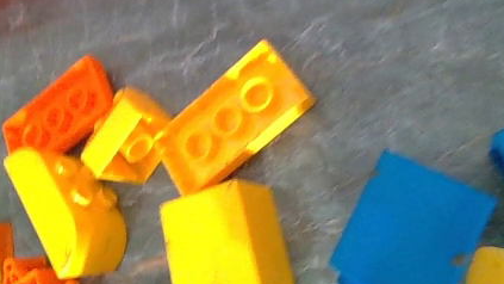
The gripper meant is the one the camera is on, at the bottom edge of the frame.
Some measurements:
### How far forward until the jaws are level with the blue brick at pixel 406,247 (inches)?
~1.1 in.

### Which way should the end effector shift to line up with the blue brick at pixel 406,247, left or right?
Right.

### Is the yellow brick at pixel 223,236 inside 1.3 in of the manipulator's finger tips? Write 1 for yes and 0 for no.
0

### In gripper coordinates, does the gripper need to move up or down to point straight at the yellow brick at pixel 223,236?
Down.

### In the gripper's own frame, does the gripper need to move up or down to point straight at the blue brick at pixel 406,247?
Down.

